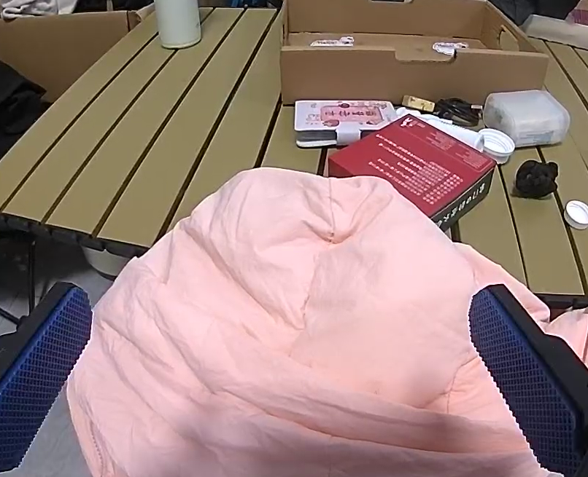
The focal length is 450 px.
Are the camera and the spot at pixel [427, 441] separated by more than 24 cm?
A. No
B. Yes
A

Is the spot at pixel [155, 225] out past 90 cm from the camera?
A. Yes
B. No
B

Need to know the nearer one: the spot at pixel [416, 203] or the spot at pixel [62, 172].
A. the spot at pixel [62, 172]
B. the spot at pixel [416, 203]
B

